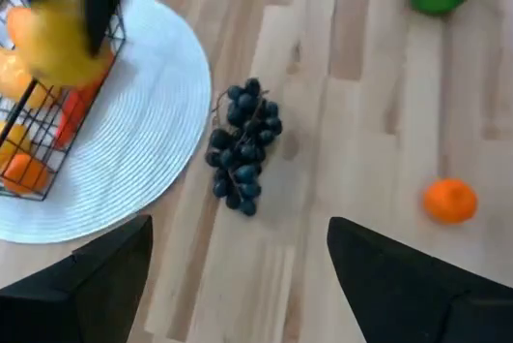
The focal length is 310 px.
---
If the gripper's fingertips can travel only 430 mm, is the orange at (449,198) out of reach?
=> No
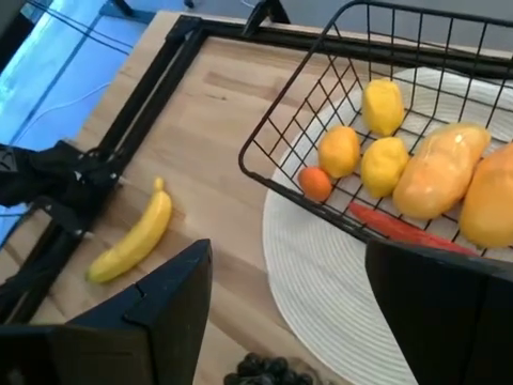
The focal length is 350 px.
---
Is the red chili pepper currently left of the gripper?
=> No
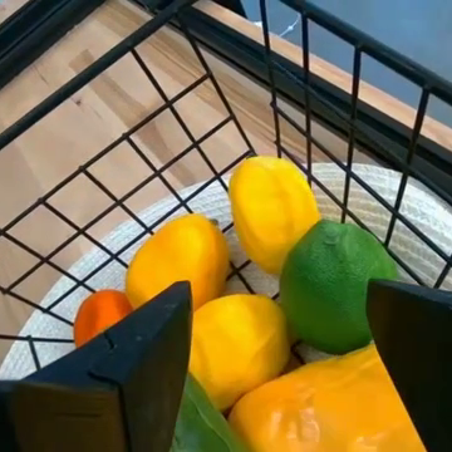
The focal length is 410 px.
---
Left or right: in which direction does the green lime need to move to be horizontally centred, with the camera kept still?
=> left
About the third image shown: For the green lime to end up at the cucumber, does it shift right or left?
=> left
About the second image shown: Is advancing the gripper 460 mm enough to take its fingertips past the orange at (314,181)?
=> Yes
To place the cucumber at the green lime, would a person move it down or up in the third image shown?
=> up
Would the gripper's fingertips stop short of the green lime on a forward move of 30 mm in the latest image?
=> Yes
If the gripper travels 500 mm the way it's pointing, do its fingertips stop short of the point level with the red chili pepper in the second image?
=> No
